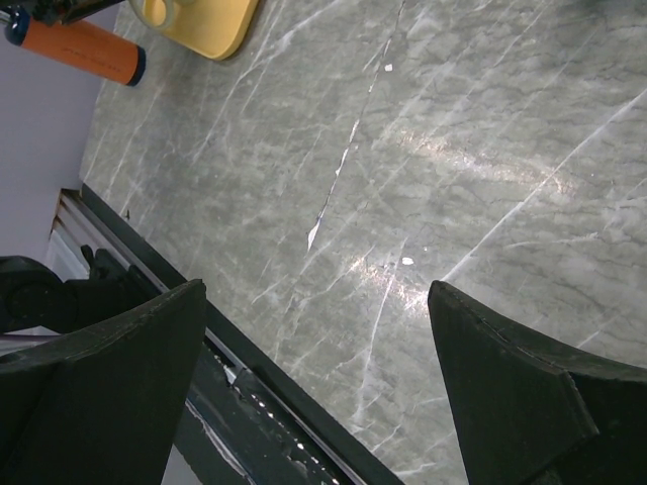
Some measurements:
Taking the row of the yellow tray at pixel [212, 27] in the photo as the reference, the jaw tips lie below it.
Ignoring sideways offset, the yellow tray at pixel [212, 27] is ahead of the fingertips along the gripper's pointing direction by 0.367 metres.
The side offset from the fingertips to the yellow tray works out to 0.125 metres to the left.
